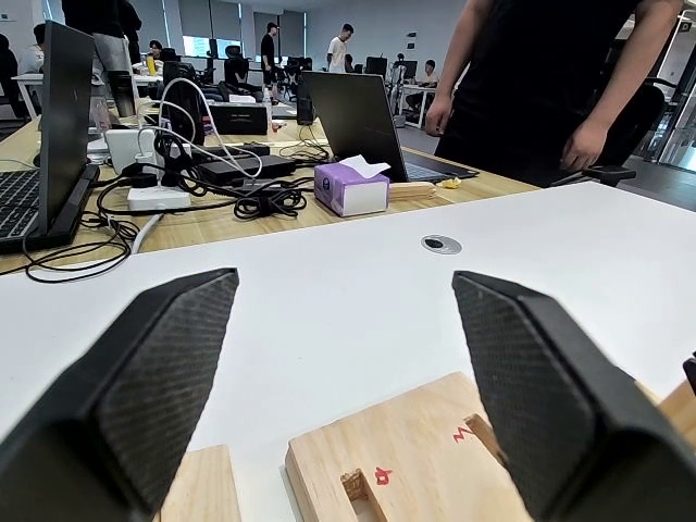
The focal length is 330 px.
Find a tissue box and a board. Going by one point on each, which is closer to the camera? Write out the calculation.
Tissue box: at (349, 193), depth ≈ 57.4 cm
Board: at (405, 459), depth ≈ 19.1 cm
Depths: 19.1 < 57.4
Closer to the camera: board
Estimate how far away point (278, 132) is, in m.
1.324
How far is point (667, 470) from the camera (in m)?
0.042
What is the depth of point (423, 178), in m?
0.814
